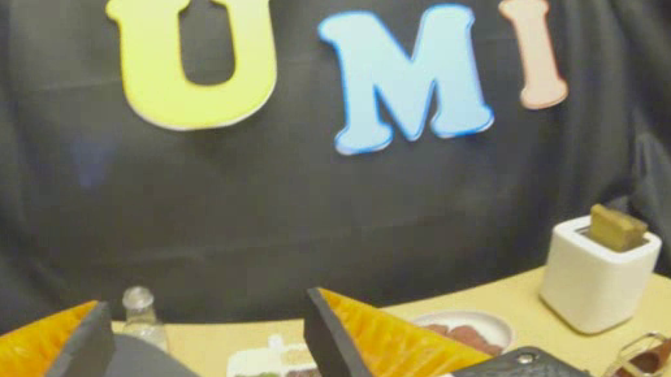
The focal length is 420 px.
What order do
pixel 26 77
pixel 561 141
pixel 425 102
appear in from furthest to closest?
pixel 561 141 → pixel 425 102 → pixel 26 77

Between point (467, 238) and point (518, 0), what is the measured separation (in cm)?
68.9

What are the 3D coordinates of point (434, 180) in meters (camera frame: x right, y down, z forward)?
(0.222, -0.012, 0.910)

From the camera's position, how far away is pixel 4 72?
0.60m

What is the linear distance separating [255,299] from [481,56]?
31.13 inches

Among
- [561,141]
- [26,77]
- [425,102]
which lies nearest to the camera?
[26,77]

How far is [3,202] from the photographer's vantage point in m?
0.62

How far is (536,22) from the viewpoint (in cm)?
96.0

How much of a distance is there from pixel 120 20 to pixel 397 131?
2.084 ft

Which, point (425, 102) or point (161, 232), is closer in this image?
point (161, 232)

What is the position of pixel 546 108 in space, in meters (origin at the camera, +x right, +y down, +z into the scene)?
(0.578, -0.192, 0.992)

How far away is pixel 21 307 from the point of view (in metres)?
0.66

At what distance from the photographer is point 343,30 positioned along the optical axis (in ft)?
2.65

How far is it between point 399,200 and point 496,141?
290 mm

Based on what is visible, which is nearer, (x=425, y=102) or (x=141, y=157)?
(x=141, y=157)

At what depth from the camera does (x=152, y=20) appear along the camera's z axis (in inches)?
27.30

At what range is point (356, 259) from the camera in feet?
2.93

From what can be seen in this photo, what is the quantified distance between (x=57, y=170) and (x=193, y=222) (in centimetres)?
29.1

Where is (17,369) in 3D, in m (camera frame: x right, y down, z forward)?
(-0.078, 0.065, 0.080)

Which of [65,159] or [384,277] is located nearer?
[65,159]

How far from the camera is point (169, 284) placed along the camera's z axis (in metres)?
0.78

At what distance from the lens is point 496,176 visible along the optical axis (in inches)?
37.72

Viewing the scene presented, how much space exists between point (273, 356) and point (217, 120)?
1.664ft
